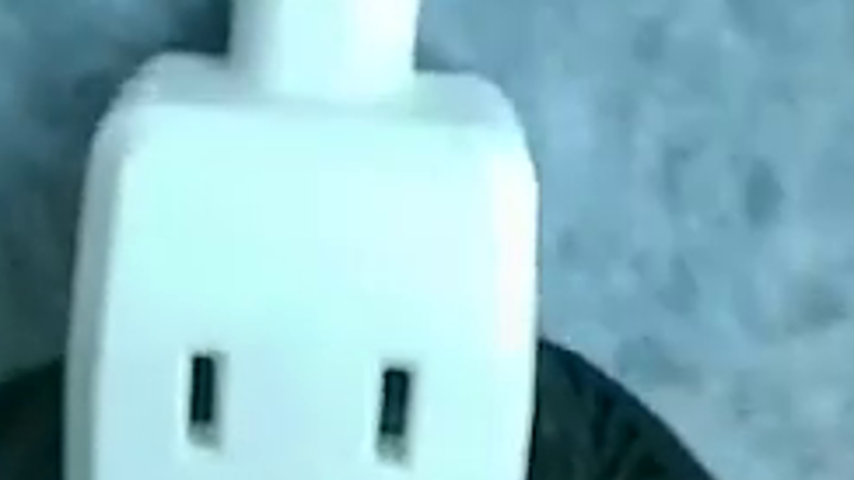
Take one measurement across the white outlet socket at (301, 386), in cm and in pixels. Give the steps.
Physical size ≈ 3.0 cm
Edges: (69, 371), (530, 402)
Apparent size = √((530 − 69)² + (402 − 371)²) = 462 px
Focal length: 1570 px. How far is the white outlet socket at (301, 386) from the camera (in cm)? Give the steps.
Distance = focal length × physical size / apparent size = 1570 × 3.0 / 462 = 10.2 cm
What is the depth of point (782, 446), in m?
0.116
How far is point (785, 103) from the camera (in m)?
0.107
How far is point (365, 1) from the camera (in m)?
0.101
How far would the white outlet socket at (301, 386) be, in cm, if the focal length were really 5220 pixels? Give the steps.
Distance = focal length × physical size / apparent size = 5220 × 3.0 / 462 = 33.9 cm
